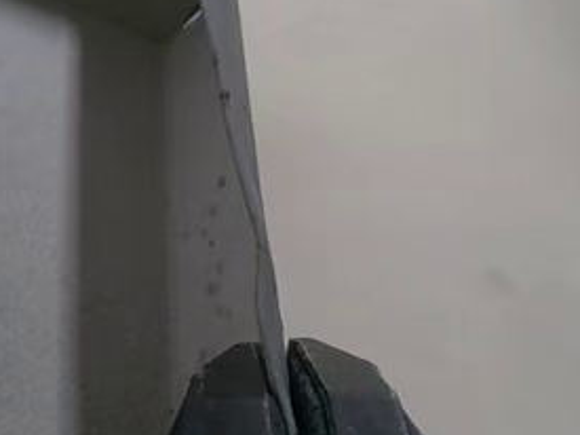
Q1. i need the depth for the point at column 247, row 410
[A] 41 millimeters
[B] 22 millimeters
[C] 75 millimeters
[D] 137 millimeters
A1. C

Q2. Along the viewing direction, how far away is the point at column 45, row 300?
[A] 76 millimeters
[B] 174 millimeters
[C] 115 millimeters
[D] 50 millimeters
A2. C

Q3. Report the depth value at the point at column 389, row 9.
[A] 309 millimeters
[B] 476 millimeters
[C] 201 millimeters
A3. C

